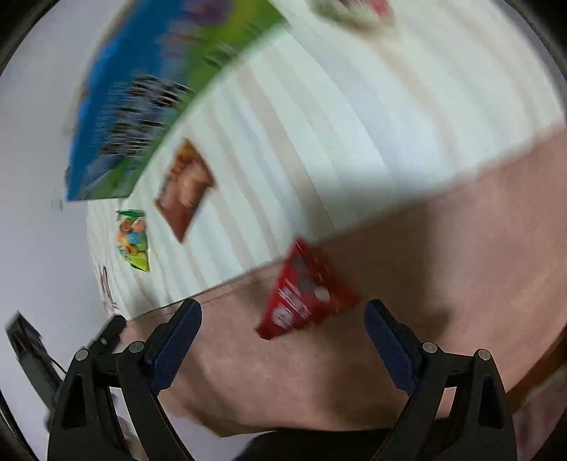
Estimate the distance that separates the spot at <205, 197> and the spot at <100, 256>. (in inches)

Around 16.7in.

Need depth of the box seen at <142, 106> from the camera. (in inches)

It's 6.0in away.

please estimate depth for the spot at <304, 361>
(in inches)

It's about 7.2in away.

